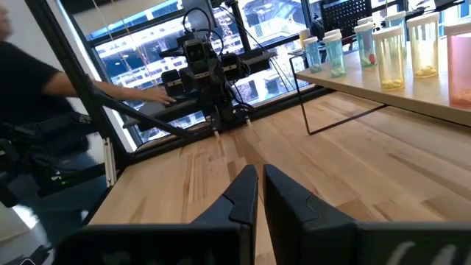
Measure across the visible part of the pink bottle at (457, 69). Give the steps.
Actual size ≈ 6.1 cm
Edges: (457, 23), (457, 107)
Apparent size = 107 - 23 = 84 px
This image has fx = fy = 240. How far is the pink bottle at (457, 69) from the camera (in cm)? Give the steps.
Distance = focal length · actual size / apparent size = 240 · 6.1 / 84 = 17.4 cm
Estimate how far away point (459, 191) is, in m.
0.288
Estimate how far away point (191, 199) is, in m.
0.458
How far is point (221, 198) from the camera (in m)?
0.073
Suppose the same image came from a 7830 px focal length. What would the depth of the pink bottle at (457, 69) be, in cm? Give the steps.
Distance = focal length · actual size / apparent size = 7830 · 6.1 / 84 = 568.6 cm
